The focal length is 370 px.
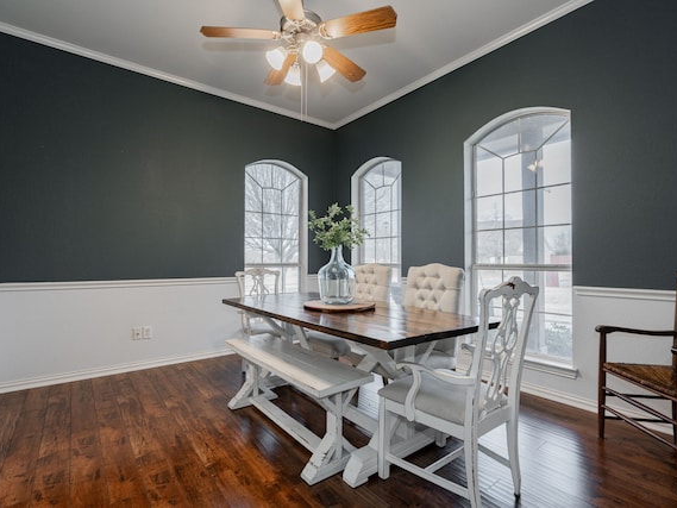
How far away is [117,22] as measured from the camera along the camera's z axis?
296cm

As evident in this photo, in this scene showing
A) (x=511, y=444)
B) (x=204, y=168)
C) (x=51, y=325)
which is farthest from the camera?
(x=204, y=168)

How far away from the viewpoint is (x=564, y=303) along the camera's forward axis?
9.52 feet

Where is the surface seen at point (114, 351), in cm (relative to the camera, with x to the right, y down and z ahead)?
(-213, 93, 348)

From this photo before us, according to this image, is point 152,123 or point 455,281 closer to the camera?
point 455,281

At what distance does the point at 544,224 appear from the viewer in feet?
9.88

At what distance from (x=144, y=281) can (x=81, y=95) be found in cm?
181

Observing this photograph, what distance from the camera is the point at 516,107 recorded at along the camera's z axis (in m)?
3.09

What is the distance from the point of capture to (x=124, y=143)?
358cm

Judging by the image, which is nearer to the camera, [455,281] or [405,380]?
[405,380]

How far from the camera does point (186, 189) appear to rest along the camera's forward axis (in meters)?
3.95

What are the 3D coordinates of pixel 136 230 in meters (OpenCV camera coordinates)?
(-2.02, -0.24, 3.64)

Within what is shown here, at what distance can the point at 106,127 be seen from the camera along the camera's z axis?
349 centimetres

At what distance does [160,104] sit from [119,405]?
2.90m

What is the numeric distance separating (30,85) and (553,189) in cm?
449

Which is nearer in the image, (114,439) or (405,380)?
(405,380)

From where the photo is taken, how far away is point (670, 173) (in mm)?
2282

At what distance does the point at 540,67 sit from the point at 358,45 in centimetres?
153

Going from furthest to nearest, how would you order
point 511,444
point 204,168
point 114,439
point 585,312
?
point 204,168, point 585,312, point 114,439, point 511,444

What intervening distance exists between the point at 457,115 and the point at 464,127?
159 millimetres

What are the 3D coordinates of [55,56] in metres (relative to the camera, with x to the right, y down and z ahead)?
(-2.51, -1.75, 3.25)

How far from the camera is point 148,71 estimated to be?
145 inches

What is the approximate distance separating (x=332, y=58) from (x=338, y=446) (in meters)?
2.43
